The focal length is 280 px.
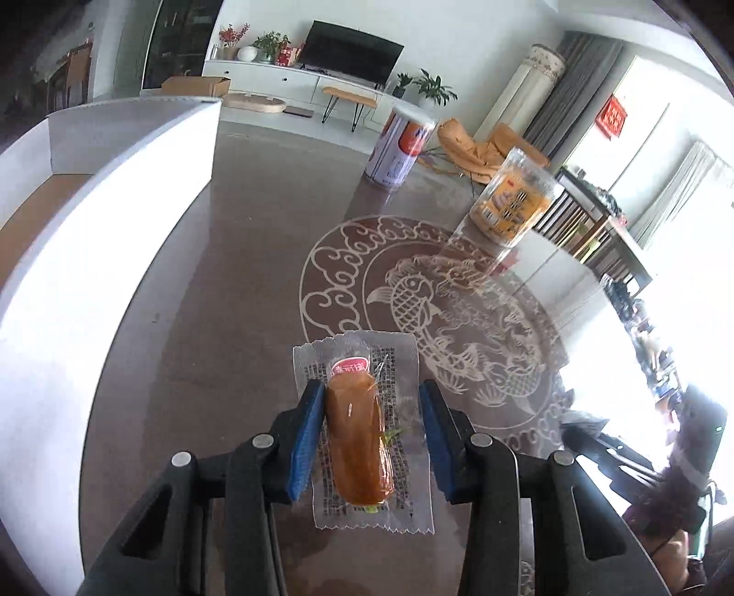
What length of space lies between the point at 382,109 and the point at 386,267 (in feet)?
8.757

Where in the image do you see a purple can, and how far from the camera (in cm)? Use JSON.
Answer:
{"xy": [399, 147], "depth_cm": 34.9}

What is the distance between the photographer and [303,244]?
262mm

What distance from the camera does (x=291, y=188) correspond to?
12.35 inches

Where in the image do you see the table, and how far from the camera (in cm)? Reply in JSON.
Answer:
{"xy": [239, 294], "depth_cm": 20.3}

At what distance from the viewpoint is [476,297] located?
0.324 metres

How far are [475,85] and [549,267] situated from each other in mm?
2774

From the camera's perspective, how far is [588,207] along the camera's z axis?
65.73 inches

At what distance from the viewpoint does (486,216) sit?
0.431m

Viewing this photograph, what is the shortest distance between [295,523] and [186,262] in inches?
8.27

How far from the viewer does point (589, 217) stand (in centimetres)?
164.1

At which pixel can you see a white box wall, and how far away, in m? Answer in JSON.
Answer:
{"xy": [138, 220], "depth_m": 0.142}

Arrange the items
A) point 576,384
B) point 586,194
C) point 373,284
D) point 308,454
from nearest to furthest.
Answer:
1. point 308,454
2. point 373,284
3. point 576,384
4. point 586,194

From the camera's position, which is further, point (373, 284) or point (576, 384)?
point (576, 384)

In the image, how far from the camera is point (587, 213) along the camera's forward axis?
164.8 centimetres

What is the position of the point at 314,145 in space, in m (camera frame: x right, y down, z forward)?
(-0.097, -0.293, 0.420)

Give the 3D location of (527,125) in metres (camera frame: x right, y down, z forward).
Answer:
(1.554, -1.874, 2.015)

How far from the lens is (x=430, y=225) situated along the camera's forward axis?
1.267ft

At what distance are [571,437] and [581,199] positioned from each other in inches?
97.99

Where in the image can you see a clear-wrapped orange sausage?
(358,440)

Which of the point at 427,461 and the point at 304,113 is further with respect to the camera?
the point at 304,113
